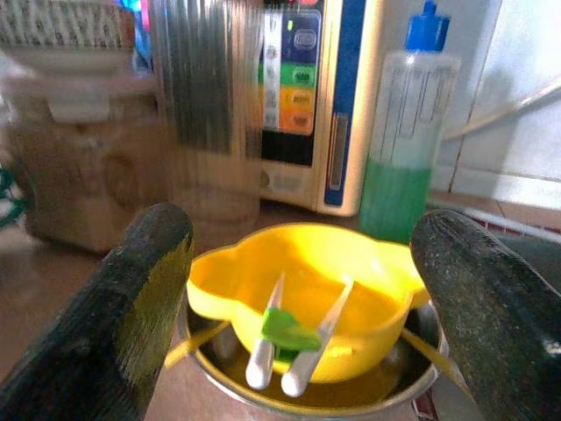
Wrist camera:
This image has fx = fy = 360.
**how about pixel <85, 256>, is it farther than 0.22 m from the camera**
yes

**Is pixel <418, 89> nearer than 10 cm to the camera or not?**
no

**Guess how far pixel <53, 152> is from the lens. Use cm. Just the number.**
25.9

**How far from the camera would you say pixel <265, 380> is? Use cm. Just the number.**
11.5

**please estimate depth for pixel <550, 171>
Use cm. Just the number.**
43.7

